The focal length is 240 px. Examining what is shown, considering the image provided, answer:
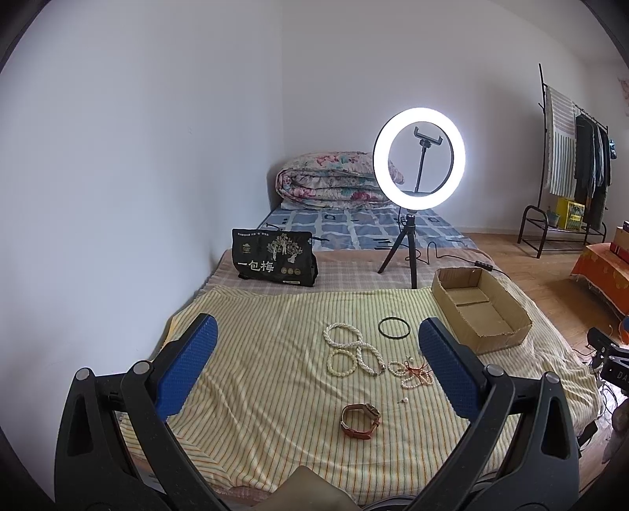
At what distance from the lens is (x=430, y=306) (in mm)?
536

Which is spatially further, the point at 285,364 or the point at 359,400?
the point at 285,364

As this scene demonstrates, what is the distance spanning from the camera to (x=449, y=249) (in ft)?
2.73

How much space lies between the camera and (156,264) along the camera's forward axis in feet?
1.45

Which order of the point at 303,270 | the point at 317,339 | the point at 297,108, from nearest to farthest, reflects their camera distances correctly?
the point at 317,339 → the point at 303,270 → the point at 297,108

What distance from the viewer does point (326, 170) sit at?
4.308 ft

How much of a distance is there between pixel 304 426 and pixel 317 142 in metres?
1.75

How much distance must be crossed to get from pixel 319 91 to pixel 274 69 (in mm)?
398

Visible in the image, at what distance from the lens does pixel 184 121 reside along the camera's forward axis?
497 millimetres

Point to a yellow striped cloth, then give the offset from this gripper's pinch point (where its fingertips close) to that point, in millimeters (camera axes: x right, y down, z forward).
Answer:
[256, 354], offset (-114, 169, 293)

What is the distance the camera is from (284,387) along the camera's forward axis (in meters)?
0.36

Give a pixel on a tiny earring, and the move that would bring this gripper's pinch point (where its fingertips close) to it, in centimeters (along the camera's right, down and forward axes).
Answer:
[405, 401], offset (14.5, 21.3, 18.3)

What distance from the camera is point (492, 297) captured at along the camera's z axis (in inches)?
19.75

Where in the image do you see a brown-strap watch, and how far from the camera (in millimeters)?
(360, 421), 294 millimeters

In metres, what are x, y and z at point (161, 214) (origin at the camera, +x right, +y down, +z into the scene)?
(-0.343, -0.074, 0.457)

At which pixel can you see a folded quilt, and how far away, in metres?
(330,177), 1.347 metres

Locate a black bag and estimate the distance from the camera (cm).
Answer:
(275, 258), 64.2 cm

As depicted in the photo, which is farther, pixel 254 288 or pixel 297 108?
pixel 297 108

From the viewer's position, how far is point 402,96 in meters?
1.49

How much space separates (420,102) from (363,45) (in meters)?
0.63

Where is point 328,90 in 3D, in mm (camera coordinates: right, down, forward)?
(94, -1162, 1514)

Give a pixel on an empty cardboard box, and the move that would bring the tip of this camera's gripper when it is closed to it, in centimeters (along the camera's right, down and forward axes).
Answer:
(482,309), offset (41.8, 11.9, 36.0)

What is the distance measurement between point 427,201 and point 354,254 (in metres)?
0.33
